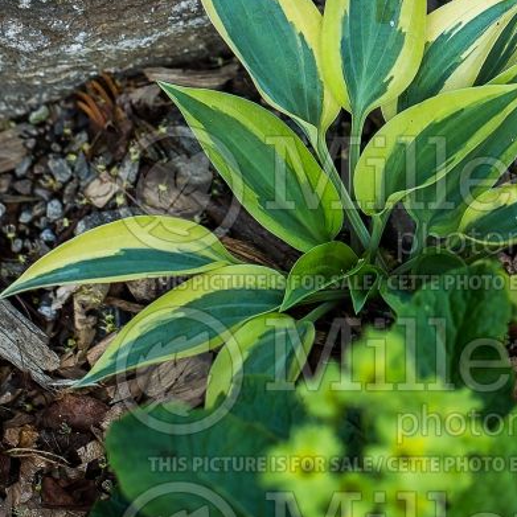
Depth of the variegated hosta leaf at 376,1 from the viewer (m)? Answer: 0.593 m
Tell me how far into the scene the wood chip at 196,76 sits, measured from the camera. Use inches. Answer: 27.1 in
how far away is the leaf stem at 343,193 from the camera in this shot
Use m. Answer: 0.607 m
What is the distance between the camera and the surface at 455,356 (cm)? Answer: 53.1 cm
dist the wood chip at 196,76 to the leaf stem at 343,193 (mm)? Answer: 119 mm
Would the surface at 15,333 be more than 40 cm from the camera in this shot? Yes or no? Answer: yes
